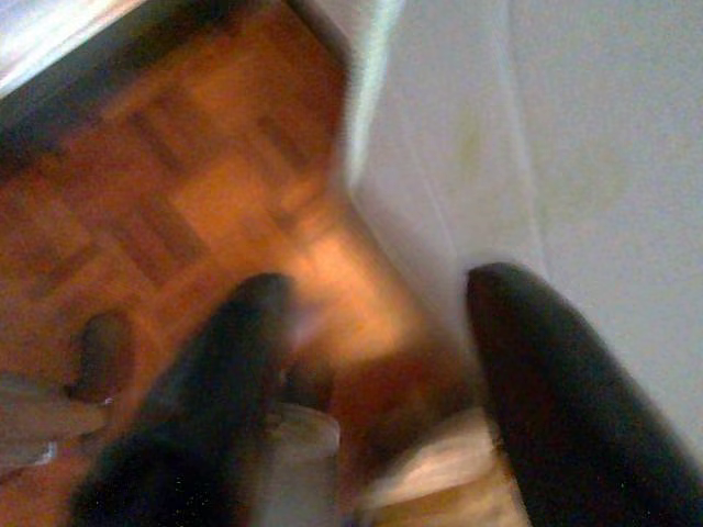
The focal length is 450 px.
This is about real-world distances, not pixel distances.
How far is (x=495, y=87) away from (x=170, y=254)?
561mm

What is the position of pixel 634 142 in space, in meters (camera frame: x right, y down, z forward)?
(0.106, -0.044, 0.167)

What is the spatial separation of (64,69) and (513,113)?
63.5 cm

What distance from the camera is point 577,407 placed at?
6.1cm

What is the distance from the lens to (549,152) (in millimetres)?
212

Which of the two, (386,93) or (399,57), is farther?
(386,93)

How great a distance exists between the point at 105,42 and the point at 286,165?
11.86 inches

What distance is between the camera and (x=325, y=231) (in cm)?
66.0

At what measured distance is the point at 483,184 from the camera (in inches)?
11.36

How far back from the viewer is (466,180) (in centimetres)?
30.6

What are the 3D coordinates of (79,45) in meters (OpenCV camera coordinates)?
(-0.367, -0.287, 0.598)

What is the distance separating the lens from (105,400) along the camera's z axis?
63.8 centimetres

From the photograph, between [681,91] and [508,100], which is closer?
[681,91]

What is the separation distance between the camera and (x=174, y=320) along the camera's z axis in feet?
2.136

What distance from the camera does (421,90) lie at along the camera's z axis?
0.892ft

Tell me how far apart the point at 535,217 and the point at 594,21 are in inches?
5.25

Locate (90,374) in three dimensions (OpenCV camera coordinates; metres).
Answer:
(-0.377, 0.168, 0.640)

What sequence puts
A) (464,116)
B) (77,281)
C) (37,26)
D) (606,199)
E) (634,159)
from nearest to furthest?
(634,159)
(606,199)
(464,116)
(37,26)
(77,281)

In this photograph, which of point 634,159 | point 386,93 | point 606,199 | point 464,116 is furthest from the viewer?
point 386,93

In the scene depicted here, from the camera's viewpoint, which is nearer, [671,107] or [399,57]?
[671,107]

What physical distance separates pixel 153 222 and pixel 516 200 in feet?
1.815

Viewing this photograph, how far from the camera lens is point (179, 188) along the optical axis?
66.1cm

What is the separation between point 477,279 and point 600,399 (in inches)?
1.48
